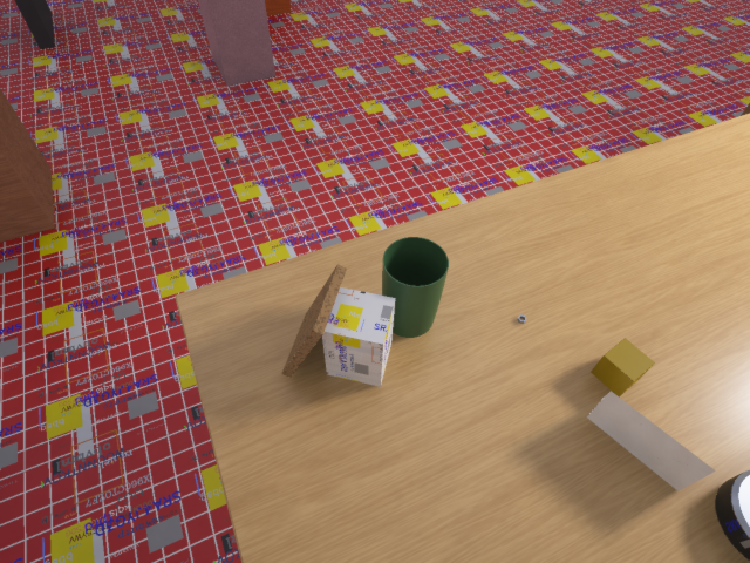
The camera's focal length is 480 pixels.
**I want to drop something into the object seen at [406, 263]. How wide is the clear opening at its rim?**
6.9 centimetres.

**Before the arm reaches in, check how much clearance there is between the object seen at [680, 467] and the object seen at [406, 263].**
19.5 centimetres.

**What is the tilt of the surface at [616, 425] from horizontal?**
90°.

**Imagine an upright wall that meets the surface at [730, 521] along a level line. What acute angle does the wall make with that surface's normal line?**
90°.

